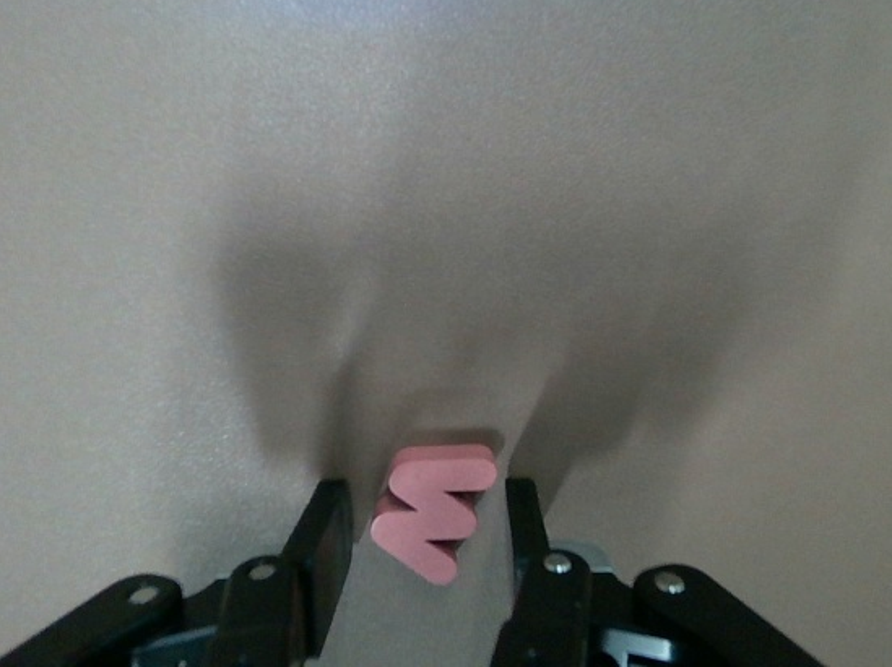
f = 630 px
(1) Confirm or deny: the red-pink letter at (434,513) is wider than 3.5 centimetres. Write 1 for yes and 0 for no.
Solution: 0
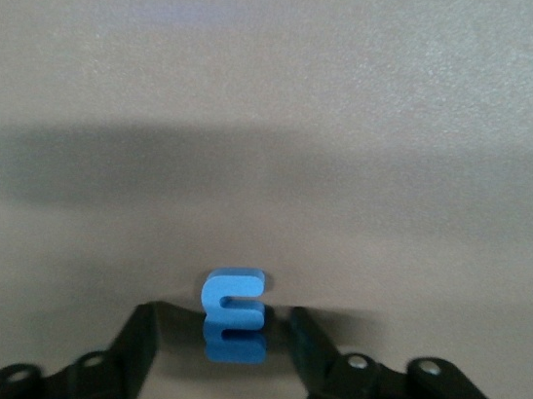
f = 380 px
(2) Confirm or deny: the blue letter at (234,314) is wider than 4 centimetres. Write 1 for yes and 0 for no.
Solution: 0
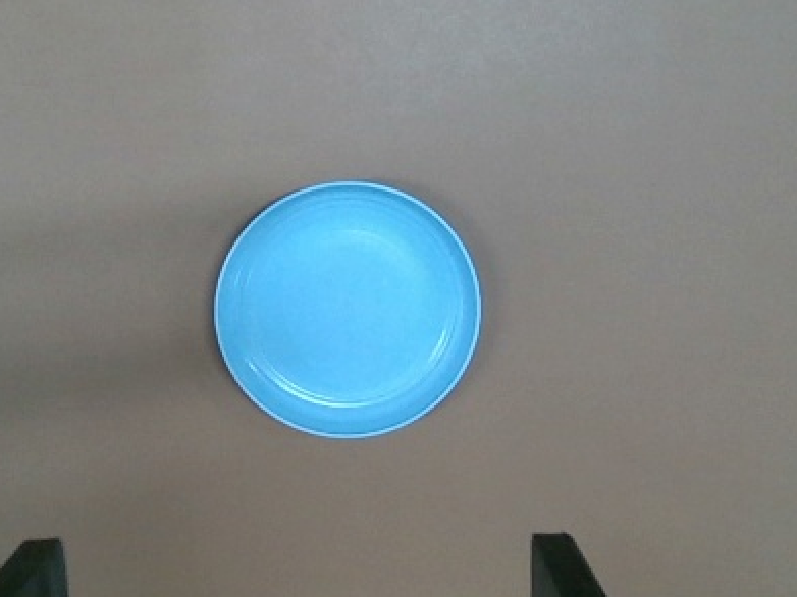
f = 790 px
(3) Confirm or deny: the blue plate at (349,306) is wider than 30 centimetres. Write 1 for yes and 0 for no.
Solution: 0
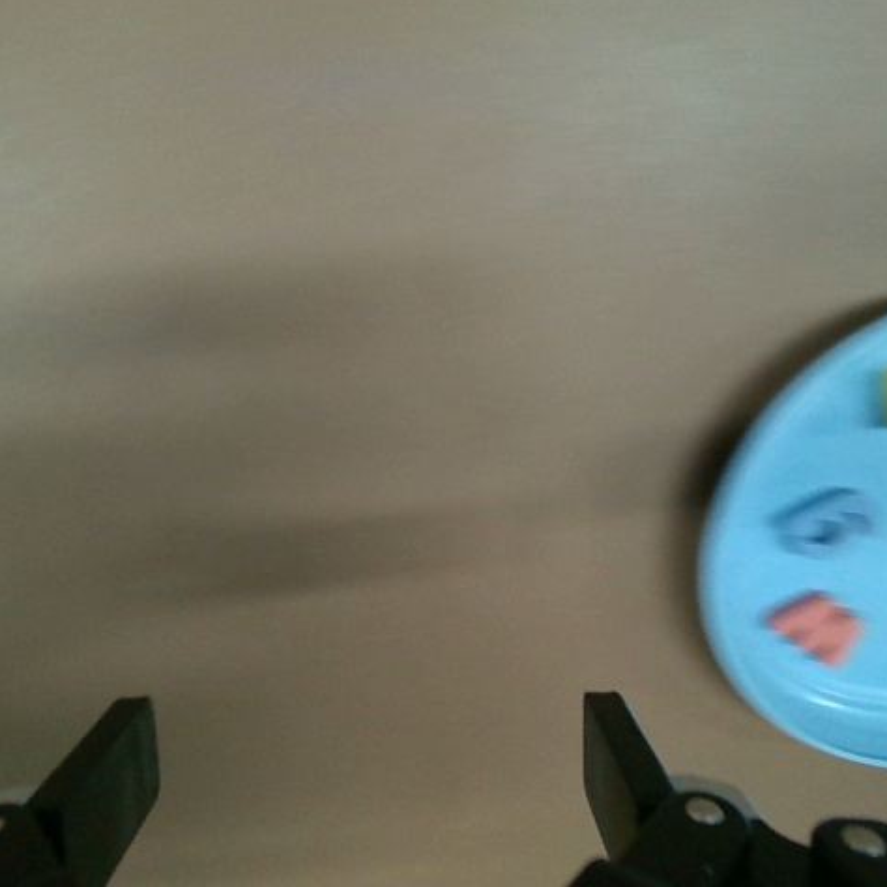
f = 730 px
(4) Confirm or deny: the red letter at (814,629) is wider than 1 centimetre. Write 1 for yes and 0 for no.
Solution: 1
